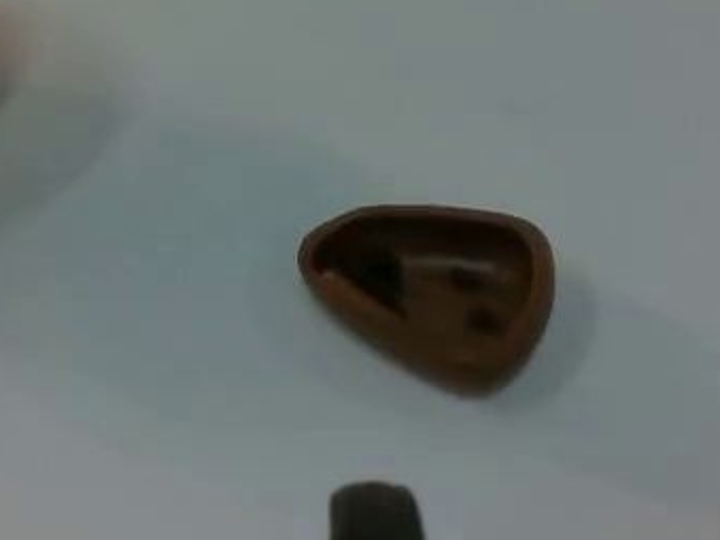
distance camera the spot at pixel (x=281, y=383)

47.2 cm

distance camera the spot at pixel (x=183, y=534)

43.3 cm

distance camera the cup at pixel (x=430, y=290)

49.6 cm

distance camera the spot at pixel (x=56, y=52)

58.6 cm

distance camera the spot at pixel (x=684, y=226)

52.7 cm

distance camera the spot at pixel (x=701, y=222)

52.9 cm

